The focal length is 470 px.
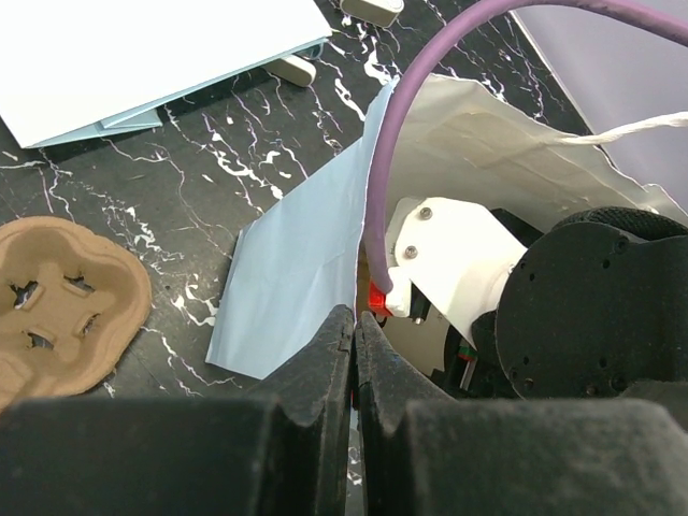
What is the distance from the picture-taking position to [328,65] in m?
0.47

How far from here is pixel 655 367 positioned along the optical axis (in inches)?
4.04

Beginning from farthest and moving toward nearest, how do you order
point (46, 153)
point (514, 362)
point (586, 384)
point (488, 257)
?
point (46, 153), point (488, 257), point (514, 362), point (586, 384)

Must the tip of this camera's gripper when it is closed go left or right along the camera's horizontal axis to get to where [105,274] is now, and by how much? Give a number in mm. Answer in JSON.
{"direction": "left", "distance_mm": 170}

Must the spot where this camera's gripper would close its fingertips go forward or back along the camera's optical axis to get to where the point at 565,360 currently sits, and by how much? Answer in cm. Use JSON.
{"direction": "back", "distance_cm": 2.5}

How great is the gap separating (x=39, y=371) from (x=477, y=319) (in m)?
0.27

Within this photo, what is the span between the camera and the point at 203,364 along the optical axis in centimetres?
37.2

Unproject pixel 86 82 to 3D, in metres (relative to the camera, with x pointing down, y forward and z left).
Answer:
(-0.128, 0.343, 0.187)

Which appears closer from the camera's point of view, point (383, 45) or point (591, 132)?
point (383, 45)

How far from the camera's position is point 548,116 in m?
0.59

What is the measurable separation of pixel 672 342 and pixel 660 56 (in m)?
0.59

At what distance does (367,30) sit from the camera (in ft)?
1.64

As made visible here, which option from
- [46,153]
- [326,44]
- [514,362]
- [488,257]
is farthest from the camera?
[326,44]

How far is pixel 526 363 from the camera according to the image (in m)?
0.14

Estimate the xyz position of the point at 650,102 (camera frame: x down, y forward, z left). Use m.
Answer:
(-0.198, 0.575, -0.392)

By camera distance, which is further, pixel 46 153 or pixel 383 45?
pixel 383 45

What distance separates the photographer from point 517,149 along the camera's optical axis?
214 mm

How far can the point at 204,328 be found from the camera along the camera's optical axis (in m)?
0.38

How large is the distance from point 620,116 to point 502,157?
0.51 m

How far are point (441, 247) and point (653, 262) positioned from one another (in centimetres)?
10.0

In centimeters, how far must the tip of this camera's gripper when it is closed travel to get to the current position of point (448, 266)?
6.7

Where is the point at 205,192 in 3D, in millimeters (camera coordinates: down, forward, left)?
(-55, 400, 117)

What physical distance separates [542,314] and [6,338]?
1.099 feet

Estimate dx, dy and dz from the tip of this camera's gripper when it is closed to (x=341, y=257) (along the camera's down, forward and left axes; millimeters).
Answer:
(-19, 12, 4)

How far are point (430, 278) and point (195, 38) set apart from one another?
306 mm

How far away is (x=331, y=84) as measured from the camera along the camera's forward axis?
0.47m

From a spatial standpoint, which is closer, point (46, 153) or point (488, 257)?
point (488, 257)
